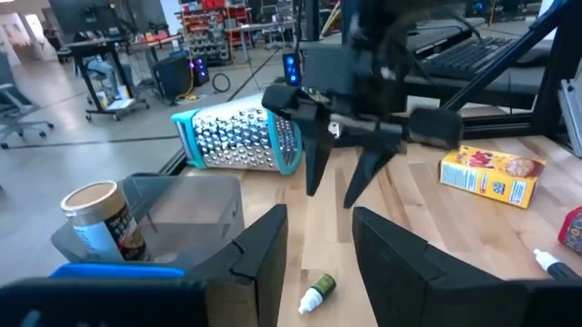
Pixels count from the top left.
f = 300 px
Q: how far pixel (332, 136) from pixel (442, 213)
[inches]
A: 8.5 in
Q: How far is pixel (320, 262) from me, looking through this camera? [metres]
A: 0.359 m
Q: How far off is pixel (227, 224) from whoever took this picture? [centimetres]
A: 34.7 cm
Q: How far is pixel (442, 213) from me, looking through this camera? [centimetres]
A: 40.8 cm
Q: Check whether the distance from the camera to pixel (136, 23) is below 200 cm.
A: no
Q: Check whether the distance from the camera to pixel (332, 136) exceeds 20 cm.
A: yes
